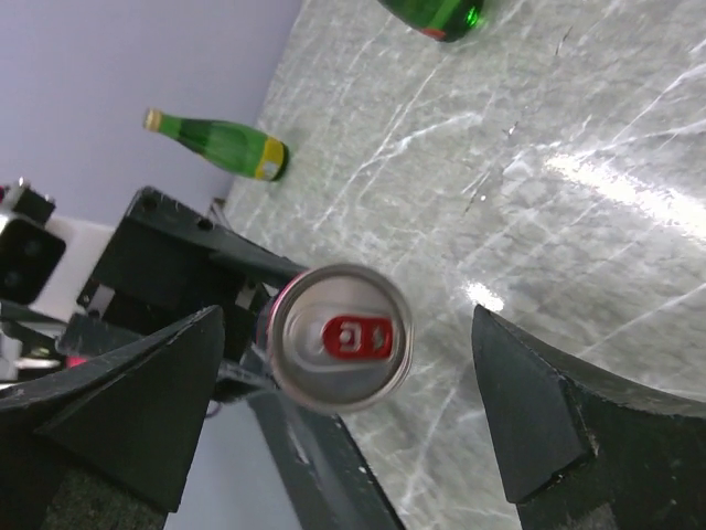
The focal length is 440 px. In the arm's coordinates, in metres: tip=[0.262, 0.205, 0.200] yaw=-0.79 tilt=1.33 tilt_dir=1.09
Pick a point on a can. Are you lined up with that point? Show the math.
Can: pixel (339, 322)
Spot straight below the gripper: (355, 318)
Gap right in the image ≈ -0.002 m
Gap up in the image ≈ -0.002 m
Image right, in the arm's axes = (cos(yaw), sin(yaw)) = (cos(-0.79), sin(-0.79)) = (0.704, -0.710)
Image up, in the arm's axes = (-sin(yaw), cos(yaw)) = (0.710, 0.704)
Move = gap right * image right + gap up * image up = -0.002 * (0.704, -0.710) + (-0.002) * (0.710, 0.704) = (-0.003, 0.000) m
Target = tip + move = (0.262, 0.205) + (-0.003, 0.000) = (0.259, 0.205) m
Distance to move = sqrt((-0.003)^2 + 0.000^2) = 0.003 m
Lined up (within 0.02 m)? 0.003 < 0.02, so yes
